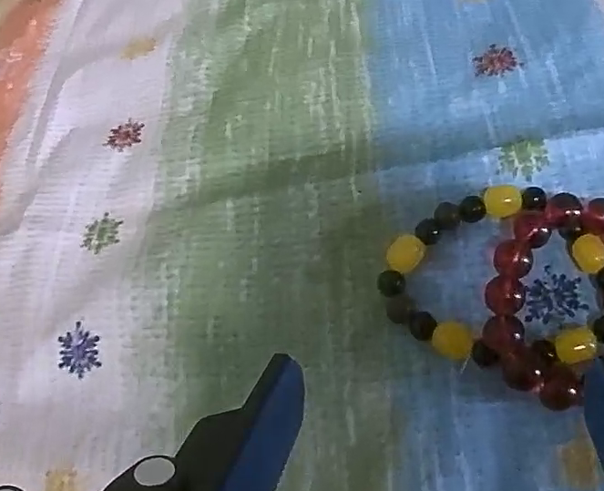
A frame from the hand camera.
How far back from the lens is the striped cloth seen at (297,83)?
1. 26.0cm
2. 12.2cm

1. 26.0cm

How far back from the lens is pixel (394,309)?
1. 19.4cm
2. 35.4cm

1. 19.4cm

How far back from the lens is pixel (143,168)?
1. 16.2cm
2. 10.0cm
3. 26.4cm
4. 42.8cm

3. 26.4cm

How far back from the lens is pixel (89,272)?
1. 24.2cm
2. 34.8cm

1. 24.2cm

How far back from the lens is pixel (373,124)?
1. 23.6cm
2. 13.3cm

1. 23.6cm

